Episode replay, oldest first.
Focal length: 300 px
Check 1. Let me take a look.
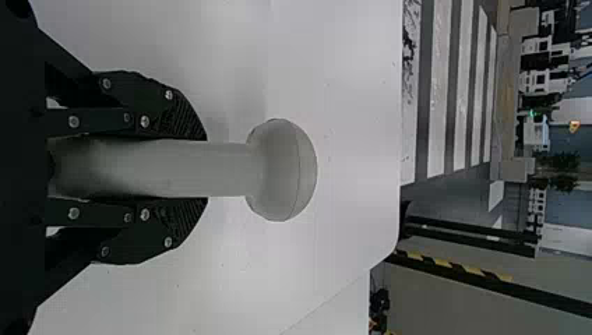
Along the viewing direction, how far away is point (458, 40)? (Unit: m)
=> 3.43 meters.
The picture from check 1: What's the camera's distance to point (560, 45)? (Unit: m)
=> 7.42 meters.
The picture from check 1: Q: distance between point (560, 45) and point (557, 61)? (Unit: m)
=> 0.45 meters.
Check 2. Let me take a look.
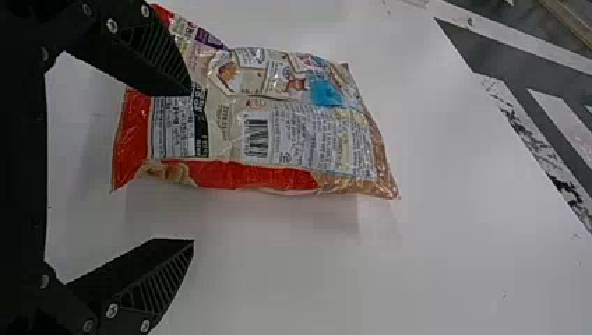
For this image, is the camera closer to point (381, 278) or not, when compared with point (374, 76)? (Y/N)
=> Y.
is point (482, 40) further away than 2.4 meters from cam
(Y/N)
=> Y.
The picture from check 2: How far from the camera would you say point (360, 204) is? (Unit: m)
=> 0.28 meters.
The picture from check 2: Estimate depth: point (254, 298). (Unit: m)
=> 0.20 meters.
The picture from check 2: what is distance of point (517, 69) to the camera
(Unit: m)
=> 3.06 meters.
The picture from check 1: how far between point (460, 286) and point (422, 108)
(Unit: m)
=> 1.51 meters.
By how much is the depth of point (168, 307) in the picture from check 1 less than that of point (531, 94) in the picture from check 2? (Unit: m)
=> 2.56 meters.
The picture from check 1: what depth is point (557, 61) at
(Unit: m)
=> 7.36 meters.
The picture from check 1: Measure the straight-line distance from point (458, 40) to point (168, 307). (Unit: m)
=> 4.03 meters.
